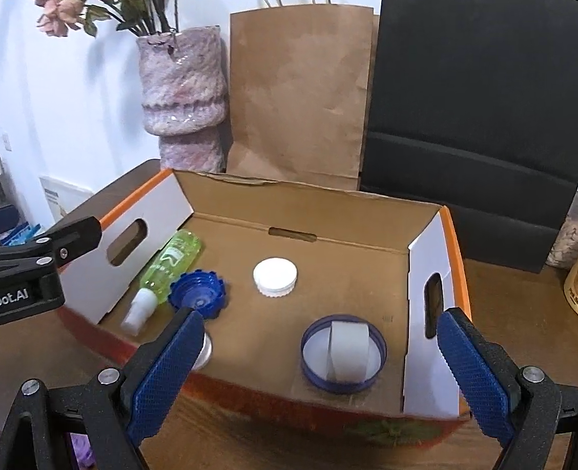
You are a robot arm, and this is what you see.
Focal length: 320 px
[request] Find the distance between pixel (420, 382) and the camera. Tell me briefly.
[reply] 0.192m from the camera.
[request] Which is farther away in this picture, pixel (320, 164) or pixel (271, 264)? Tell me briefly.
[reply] Pixel (320, 164) sits farther back.
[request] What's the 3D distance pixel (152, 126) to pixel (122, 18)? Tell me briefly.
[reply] Straight line: 0.176m.
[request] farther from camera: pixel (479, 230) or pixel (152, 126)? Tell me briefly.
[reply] Pixel (152, 126), by depth.
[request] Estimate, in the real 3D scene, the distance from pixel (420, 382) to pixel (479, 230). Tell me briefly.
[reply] Around 0.204m, point to point.
